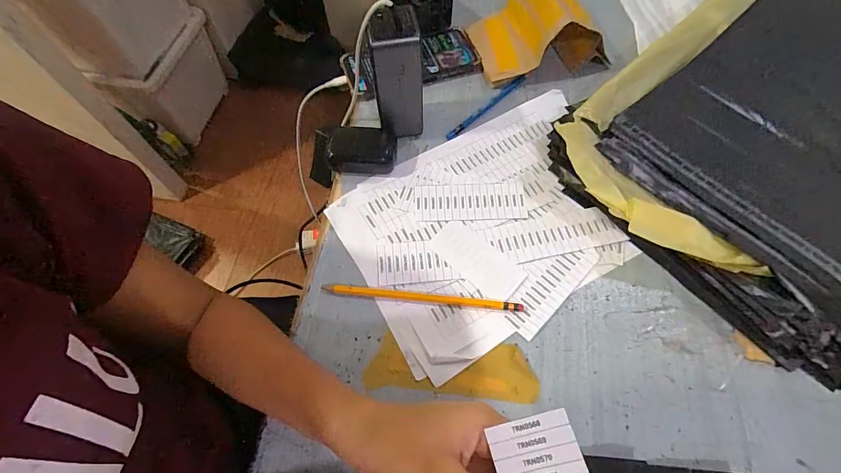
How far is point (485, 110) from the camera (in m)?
0.462
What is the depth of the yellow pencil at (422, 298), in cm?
36.2
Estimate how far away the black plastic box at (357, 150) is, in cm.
43.1
